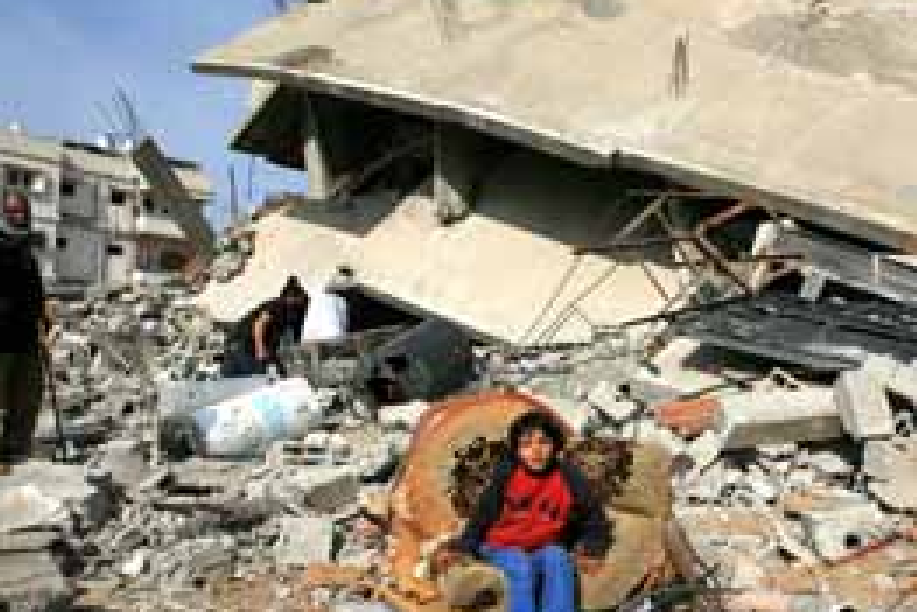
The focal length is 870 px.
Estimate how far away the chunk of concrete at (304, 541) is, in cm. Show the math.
Endpoints: (273, 545), (334, 545)
Physical size ≈ 32.2 cm
Apparent size = 334 - 273 = 61 px
Distance = focal length × physical size / apparent size = 870 × 32.2 / 61 = 459.2 cm
